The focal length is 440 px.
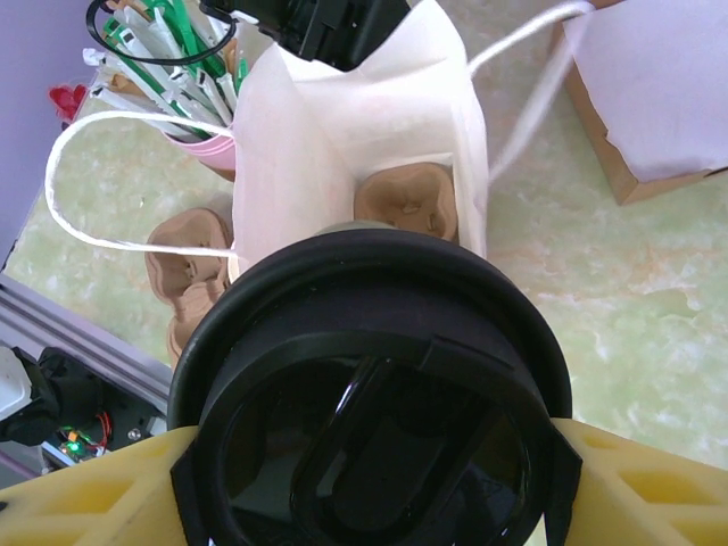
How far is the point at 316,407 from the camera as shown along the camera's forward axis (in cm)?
8.2

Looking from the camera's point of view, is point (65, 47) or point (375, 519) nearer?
point (375, 519)

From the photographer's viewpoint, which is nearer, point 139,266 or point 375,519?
point 375,519

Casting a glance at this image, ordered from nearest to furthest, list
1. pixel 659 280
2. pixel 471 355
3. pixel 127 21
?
pixel 471 355
pixel 127 21
pixel 659 280

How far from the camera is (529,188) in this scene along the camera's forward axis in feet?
1.557

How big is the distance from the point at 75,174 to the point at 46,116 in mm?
136

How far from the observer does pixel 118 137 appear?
0.640 meters

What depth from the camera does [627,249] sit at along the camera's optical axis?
17.28 inches

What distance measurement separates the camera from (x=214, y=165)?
17.85 inches

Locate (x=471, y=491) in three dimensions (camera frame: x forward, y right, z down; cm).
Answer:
(8.7, 2.1, 4.3)

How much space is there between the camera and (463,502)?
3.44 inches

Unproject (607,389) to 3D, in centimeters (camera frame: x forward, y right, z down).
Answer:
(42.1, 23.1, 11.1)

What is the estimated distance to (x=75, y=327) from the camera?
0.598 m

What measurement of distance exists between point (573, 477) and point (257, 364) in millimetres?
57

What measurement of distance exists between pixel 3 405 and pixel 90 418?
0.426 feet

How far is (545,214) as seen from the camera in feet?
1.527

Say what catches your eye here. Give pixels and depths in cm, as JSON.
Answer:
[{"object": "brown pulp carrier", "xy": [408, 199], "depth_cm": 46.7}, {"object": "round black lid", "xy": [370, 388], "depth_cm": 7.8}]

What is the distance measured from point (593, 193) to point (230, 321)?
0.461 m
